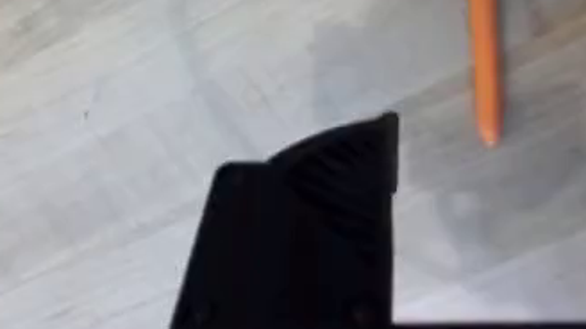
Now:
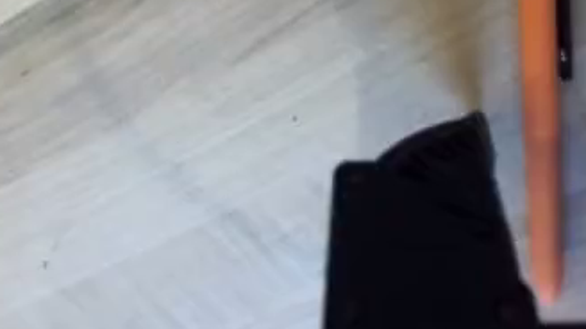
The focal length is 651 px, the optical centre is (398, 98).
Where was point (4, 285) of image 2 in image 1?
[50, 131]
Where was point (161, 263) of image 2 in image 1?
[181, 110]
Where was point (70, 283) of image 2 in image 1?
[105, 129]
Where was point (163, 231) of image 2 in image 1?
[184, 81]
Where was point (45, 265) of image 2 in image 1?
[86, 113]
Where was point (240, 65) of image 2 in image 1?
out of view
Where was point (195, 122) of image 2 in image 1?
out of view
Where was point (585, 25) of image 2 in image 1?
out of view
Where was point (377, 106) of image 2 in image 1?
out of view
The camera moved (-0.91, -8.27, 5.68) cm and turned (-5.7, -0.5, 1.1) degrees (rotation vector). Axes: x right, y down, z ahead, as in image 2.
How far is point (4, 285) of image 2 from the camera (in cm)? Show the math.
In image 1: (50, 131)
Lens distortion: small
Without the rotation = (50, 131) rotated by (5.7, 0.5, -1.1) degrees = (58, 73)
Shift in y = 73 − 285 = -212 px
Pixels from centre = 73 − 98 = -25 px
Depth = (focal length × move down − pixels from centre × move ahead) ÷ shift = (651 × (-8.27) − (-25) × 5.68) ÷ (-212) = (-5383.77 − (-142)) ÷ (-212) = -5241.77 ÷ (-212) = 24.7 cm
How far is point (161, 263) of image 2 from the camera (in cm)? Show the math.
In image 1: (181, 110)
Lens distortion: small
Without the rotation = (181, 110) rotated by (5.7, 0.5, -1.1) degrees = (186, 49)
Shift in y = 49 − 263 = -214 px
Pixels from centre = 49 − 98 = -49 px
Depth = (focal length × move down − pixels from centre × move ahead) ÷ shift = (651 × (-8.27) − (-49) × 5.68) ÷ (-214) = (-5383.77 − (-278.32)) ÷ (-214) = -5105.45 ÷ (-214) = 23.9 cm
